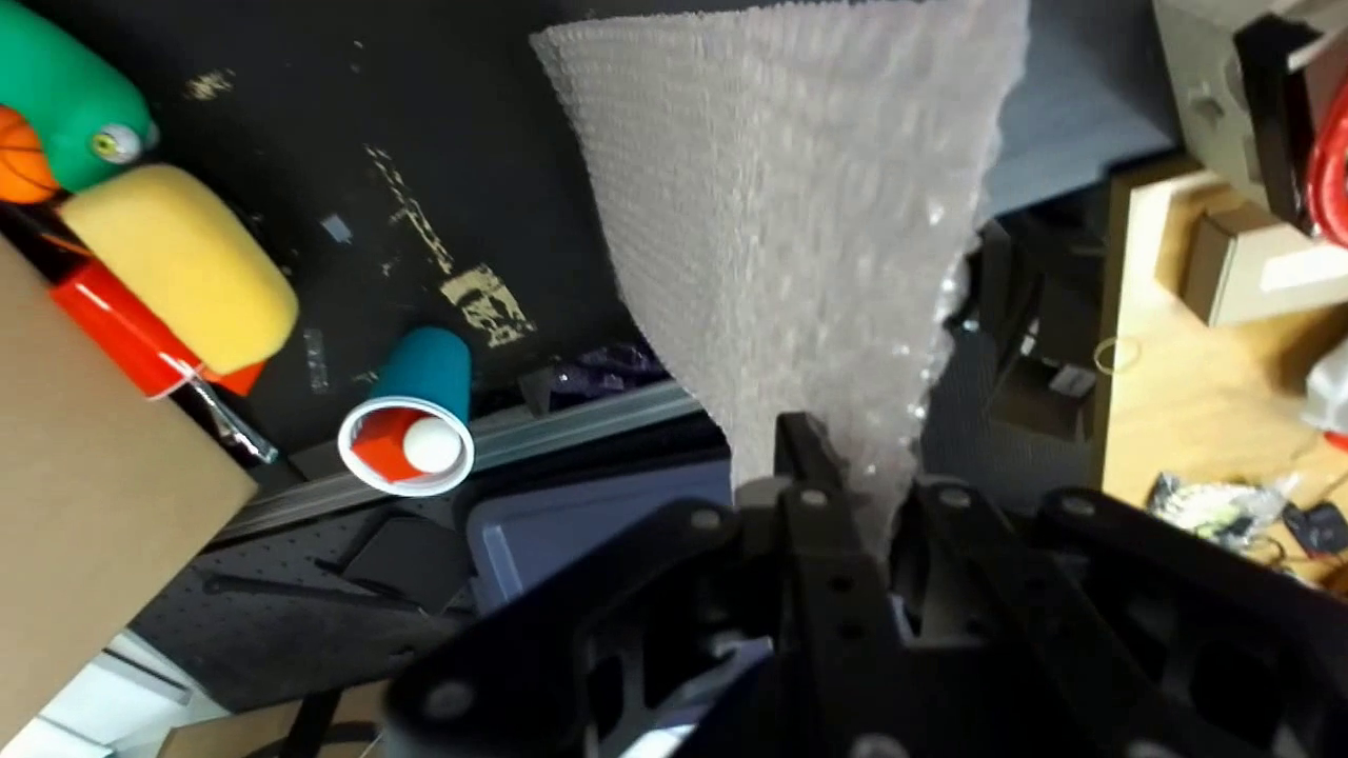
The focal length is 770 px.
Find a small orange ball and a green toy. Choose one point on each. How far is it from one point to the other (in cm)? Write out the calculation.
Small orange ball: pixel (21, 158), depth ≈ 50.9 cm
Green toy: pixel (78, 91), depth ≈ 48.9 cm
Offset in the image plane ≈ 6.4 cm
Depth offset = 50.9 − 48.9 = 2.0 cm
Distance = √(offset in the image plane² + depth offset²) = √(6.4² + 2.0²) = 6.7 cm
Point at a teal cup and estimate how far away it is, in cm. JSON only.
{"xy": [433, 368], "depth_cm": 61.8}
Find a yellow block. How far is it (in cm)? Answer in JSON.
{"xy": [178, 263], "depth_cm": 53.6}
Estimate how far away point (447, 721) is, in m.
0.081
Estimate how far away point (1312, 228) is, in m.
0.476
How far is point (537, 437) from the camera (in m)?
0.739
